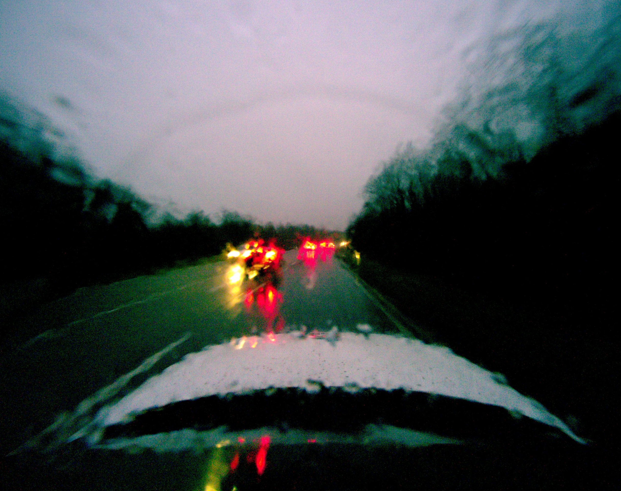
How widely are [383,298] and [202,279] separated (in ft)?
26.3

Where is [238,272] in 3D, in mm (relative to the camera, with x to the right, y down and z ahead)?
(-3449, 1279, 11480)

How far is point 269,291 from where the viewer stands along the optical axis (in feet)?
38.0

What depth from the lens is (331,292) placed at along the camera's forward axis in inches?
282

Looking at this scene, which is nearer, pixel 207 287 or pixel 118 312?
pixel 118 312

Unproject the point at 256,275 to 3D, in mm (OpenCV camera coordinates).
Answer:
(-2558, 1412, 11464)

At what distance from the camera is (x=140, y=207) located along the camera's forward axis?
111 ft

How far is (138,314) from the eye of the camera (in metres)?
5.55

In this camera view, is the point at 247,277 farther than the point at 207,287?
Yes

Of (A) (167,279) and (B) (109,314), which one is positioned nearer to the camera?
(B) (109,314)

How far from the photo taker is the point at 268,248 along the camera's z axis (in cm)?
1203

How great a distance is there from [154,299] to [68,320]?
2.08 metres

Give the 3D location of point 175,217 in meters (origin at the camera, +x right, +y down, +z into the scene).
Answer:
(-17.27, -3.50, 30.90)

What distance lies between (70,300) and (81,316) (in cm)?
264

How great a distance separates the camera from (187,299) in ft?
22.7

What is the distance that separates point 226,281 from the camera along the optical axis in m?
10.1

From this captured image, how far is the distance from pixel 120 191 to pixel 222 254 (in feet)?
49.5

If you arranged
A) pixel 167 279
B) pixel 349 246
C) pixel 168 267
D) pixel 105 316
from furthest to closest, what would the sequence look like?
pixel 168 267, pixel 349 246, pixel 167 279, pixel 105 316

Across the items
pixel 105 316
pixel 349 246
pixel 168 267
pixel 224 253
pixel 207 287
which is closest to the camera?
pixel 105 316

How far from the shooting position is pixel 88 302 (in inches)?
267

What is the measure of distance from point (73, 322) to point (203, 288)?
3.92 m

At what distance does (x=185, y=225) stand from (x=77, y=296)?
80.9 feet

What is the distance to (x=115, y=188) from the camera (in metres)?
31.6
